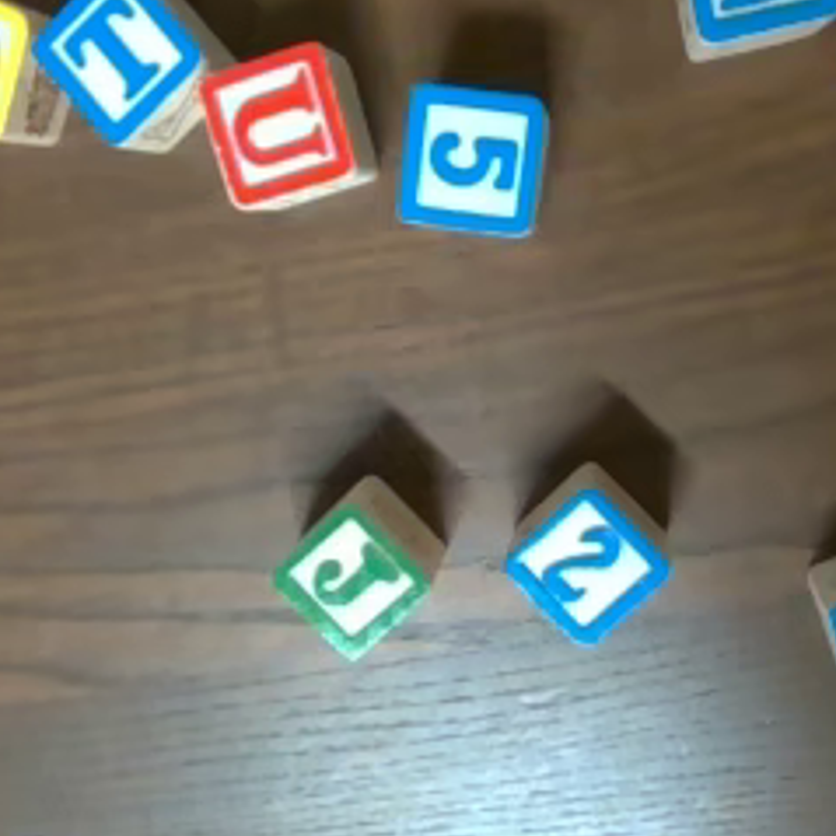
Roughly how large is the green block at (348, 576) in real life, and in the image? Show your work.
Actual size ≈ 3.1 cm
Opposite edges: (308, 533), (394, 625)
Size in the image = √((394 - 308)² + (625 - 533)²) = 126 px
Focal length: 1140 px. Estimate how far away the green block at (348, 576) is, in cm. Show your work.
Depth = focal length × actual size / size in the image = 1140 × 3.1 / 126 = 28.0 cm
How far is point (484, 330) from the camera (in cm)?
29.0
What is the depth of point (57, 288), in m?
0.300
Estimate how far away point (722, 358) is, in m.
0.286
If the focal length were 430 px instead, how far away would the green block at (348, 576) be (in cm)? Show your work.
Depth = focal length × actual size / size in the image = 430 × 3.1 / 126 = 10.6 cm
